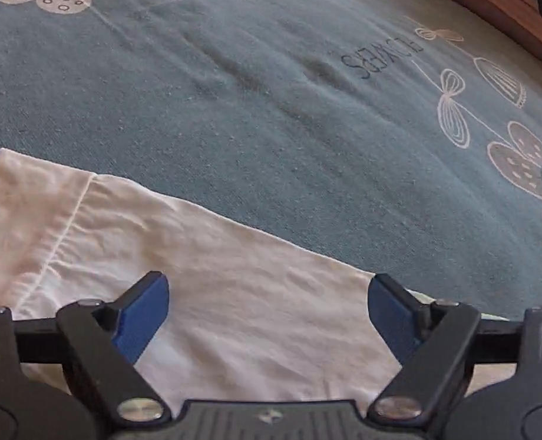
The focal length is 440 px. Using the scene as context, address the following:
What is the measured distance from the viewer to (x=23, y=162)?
0.172 meters

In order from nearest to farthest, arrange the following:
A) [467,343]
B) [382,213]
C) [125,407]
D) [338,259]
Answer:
1. [125,407]
2. [467,343]
3. [338,259]
4. [382,213]

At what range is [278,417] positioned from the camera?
0.196 ft

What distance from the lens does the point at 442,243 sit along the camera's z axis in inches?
9.17

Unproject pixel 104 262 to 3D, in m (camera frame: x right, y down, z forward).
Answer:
(-0.064, 0.017, 0.161)

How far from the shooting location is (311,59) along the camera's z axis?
32.1 cm

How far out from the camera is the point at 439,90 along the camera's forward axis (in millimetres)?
365

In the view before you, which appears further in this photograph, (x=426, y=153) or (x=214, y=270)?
(x=426, y=153)

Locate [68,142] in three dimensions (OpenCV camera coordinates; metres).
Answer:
(-0.098, -0.036, 0.194)

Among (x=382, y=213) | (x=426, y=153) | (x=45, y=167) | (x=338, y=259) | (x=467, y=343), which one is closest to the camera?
(x=467, y=343)

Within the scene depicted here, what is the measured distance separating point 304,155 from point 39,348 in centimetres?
18.2

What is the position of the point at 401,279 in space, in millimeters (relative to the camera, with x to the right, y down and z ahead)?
(64, 30, 208)

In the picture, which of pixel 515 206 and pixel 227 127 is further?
pixel 515 206

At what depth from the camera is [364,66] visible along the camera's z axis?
0.341m

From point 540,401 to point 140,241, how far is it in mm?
153

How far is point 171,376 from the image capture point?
5.60 inches

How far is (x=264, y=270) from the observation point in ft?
0.605

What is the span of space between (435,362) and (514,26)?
0.815 m

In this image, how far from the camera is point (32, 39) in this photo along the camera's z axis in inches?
9.39

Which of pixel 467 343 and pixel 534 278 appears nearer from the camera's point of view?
pixel 467 343

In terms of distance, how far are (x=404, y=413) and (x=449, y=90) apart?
1.246 ft

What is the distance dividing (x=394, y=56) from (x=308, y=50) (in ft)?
0.317

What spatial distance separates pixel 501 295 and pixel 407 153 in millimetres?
111
